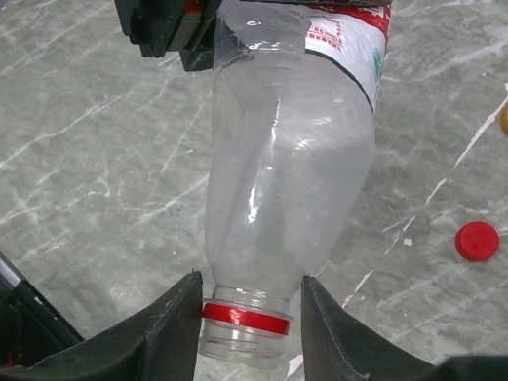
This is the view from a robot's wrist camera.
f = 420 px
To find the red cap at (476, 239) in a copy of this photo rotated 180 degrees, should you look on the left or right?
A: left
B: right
A
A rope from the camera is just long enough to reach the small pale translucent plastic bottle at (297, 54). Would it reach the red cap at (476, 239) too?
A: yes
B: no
B
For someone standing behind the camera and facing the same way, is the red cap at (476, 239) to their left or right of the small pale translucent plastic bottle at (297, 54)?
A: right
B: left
A
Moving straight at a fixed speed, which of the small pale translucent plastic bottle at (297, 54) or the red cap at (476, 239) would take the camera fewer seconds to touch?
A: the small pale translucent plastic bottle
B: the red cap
A
